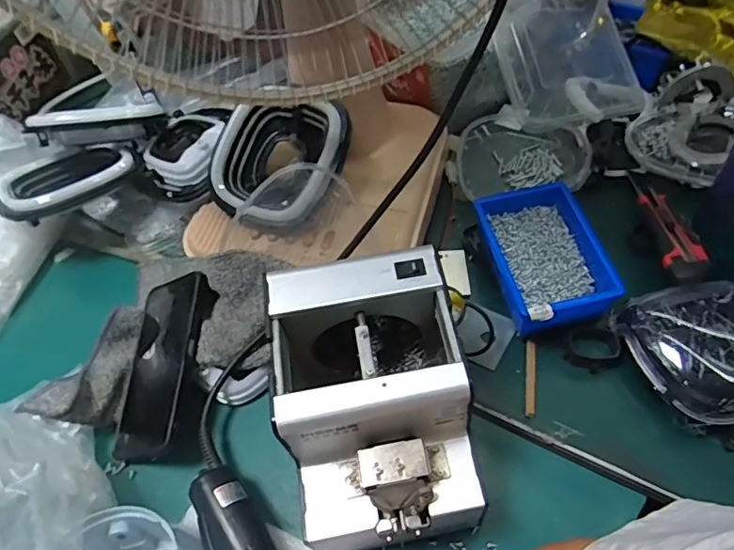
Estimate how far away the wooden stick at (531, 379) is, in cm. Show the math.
Edge pixels: (531, 340), (530, 417)
Real size parallel to the image plane ~ 7.1 cm
Size in the image = sqrt((531 - 530)**2 + (417 - 340)**2) = 77 px
Focal length ~ 520 px
Distance from the camera = focal length * real size / size in the image = 520 * 7.1 / 77 = 47.9 cm
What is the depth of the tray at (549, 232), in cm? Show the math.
Edge pixels: (525, 188), (571, 324)
Real size parallel to the image plane ~ 14.1 cm
Size in the image = sqrt((571 - 525)**2 + (324 - 188)**2) = 144 px
Distance from the camera = focal length * real size / size in the image = 520 * 14.1 / 144 = 50.9 cm
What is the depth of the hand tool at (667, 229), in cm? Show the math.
Edge pixels: (633, 176), (674, 281)
Real size parallel to the image plane ~ 11.2 cm
Size in the image = sqrt((674 - 633)**2 + (281 - 176)**2) = 113 px
Distance from the camera = focal length * real size / size in the image = 520 * 11.2 / 113 = 51.5 cm
